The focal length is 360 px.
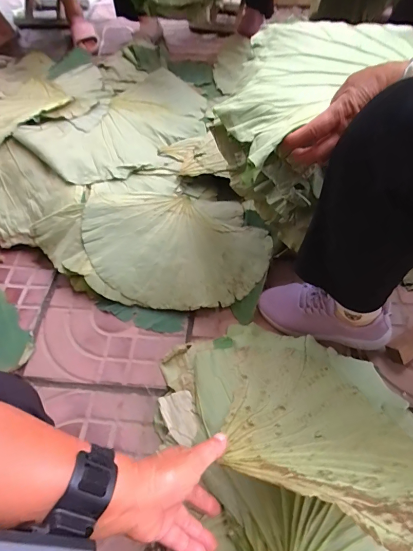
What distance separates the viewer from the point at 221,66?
1188mm

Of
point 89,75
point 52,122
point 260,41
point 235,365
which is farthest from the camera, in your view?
point 89,75

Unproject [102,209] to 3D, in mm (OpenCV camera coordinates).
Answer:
(-219, -138, 761)

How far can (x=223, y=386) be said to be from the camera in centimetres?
54.0

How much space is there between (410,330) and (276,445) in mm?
377

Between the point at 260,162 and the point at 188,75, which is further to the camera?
the point at 188,75

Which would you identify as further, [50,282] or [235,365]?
[50,282]

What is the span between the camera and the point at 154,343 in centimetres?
68.9

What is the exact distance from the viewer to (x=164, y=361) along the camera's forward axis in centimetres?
65.7

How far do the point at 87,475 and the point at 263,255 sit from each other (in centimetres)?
52.1

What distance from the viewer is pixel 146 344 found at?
0.690m

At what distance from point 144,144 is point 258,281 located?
1.435 feet

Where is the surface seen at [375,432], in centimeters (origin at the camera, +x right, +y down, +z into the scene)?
(21.3, 19.8, 45.6)

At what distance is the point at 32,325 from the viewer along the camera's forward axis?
2.394 feet

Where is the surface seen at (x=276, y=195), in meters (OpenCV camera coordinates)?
(0.105, -0.119, 0.540)

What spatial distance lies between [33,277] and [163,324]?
335mm

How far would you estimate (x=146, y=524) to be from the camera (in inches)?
11.69

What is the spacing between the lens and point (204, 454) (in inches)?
13.17

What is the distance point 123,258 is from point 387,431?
53.9cm

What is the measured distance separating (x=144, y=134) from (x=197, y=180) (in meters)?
0.195

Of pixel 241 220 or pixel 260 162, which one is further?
pixel 241 220

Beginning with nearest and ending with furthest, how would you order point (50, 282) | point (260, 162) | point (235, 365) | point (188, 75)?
1. point (260, 162)
2. point (235, 365)
3. point (50, 282)
4. point (188, 75)

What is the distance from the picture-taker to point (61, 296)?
2.522 ft
